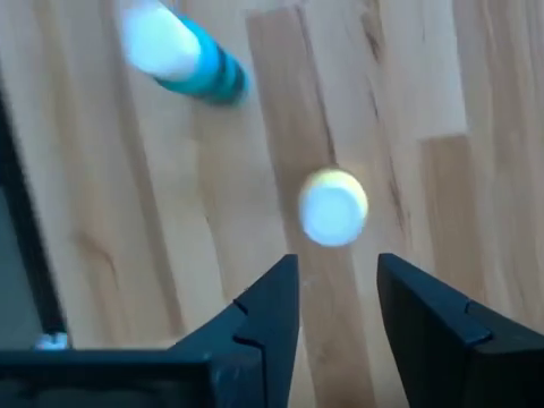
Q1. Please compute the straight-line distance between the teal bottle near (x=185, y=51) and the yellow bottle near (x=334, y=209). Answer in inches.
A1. 3.6

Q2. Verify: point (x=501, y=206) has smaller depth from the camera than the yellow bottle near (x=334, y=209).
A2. nope

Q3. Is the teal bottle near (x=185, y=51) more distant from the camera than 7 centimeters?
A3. yep

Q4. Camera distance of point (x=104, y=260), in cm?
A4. 28.5

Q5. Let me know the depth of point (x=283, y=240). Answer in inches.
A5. 10.2

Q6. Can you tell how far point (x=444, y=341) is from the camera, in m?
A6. 0.062

